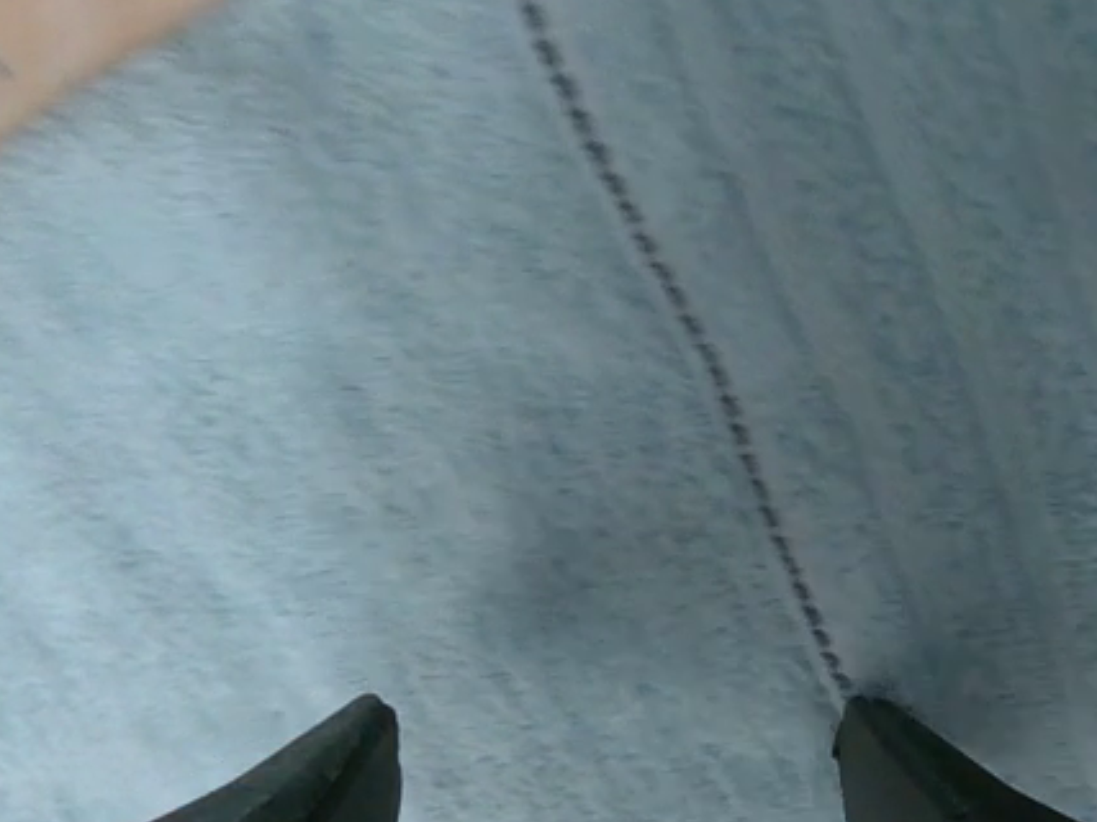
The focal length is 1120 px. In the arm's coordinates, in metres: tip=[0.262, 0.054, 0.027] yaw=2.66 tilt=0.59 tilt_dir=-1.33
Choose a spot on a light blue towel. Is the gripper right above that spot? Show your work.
Light blue towel: at (620, 345)
Where the gripper would land: (675, 659)
Error right in the picture ≈ -0.008 m
Error up in the picture ≈ 0.045 m
Picture right, in the arm's axes = (cos(yaw), sin(yaw)) = (cos(2.66), sin(2.66)) = (-0.886, 0.463)
Picture up, in the arm's axes = (-sin(yaw), cos(yaw)) = (-0.463, -0.886)
Move = error right × picture right + error up × picture up = -0.008 × (-0.886, 0.463) + 0.045 × (-0.463, -0.886) = (-0.014, -0.044) m
Goal = tip + move = (0.262, 0.054) + (-0.014, -0.044) = (0.248, 0.010) m
Distance to move = √((-0.014)² + (-0.044)²) = 0.046 m
Lined up (within 0.02 m)? 0.046 ≥ 0.02, so no
